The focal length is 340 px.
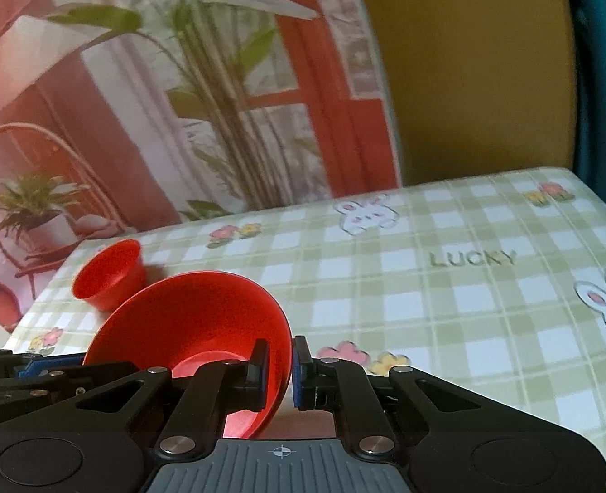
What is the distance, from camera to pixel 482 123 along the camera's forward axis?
1.402 ft

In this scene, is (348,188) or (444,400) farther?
(348,188)

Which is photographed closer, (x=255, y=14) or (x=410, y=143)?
(x=255, y=14)

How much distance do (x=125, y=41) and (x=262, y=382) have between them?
0.50 m

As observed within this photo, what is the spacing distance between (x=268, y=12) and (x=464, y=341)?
43.0cm

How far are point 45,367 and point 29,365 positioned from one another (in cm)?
1.0

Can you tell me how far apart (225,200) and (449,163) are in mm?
374

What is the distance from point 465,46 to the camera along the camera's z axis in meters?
0.37

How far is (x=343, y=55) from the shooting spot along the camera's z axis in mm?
391

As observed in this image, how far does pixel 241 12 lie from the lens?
36.0 cm

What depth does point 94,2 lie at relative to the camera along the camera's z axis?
32.3 centimetres

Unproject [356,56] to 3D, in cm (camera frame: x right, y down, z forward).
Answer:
(7.3, -24.7, 38.9)

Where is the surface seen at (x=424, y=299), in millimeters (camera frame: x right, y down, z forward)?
(112, 47, 294)

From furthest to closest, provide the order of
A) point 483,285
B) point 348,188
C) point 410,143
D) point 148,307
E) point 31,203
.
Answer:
1. point 31,203
2. point 348,188
3. point 410,143
4. point 483,285
5. point 148,307

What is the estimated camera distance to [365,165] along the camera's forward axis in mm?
486

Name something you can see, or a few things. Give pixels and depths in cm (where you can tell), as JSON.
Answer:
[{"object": "small red bowl", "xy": [110, 280]}, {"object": "large red bowl", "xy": [189, 321], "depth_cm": 18.3}]

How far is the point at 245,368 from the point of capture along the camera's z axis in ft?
0.33

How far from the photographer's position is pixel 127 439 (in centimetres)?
5.1
